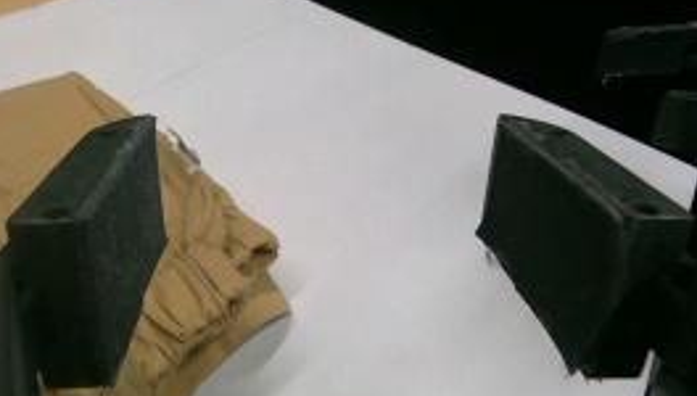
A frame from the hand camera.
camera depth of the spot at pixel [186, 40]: 449 mm
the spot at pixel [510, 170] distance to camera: 107 mm
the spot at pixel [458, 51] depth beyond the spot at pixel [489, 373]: 787 mm
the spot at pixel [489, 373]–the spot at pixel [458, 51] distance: 871 mm
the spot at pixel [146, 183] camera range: 97 mm
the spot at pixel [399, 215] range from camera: 348 mm
